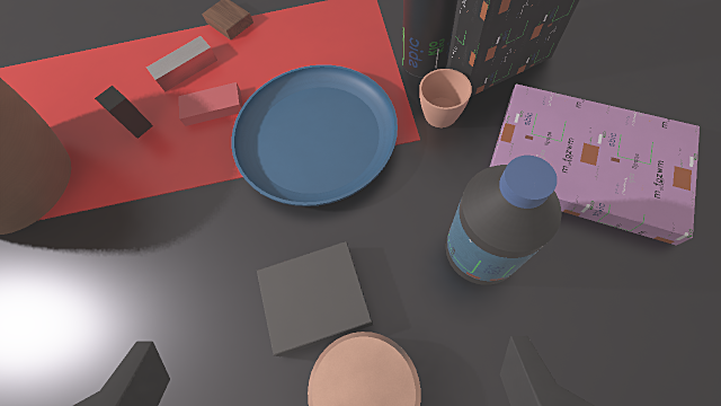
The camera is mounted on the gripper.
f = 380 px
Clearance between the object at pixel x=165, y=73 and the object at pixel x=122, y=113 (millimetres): 40 mm
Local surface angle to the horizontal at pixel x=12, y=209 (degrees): 77 degrees
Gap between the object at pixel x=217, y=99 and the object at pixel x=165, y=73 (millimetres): 33 mm
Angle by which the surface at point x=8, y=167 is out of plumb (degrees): 6 degrees
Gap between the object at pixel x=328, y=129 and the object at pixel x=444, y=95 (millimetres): 28 mm
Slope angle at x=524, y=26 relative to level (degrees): 90 degrees
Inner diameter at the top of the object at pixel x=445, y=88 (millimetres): 48 mm
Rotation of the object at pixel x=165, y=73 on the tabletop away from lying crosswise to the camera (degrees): 38 degrees
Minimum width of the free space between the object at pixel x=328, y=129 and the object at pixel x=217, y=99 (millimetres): 10 mm
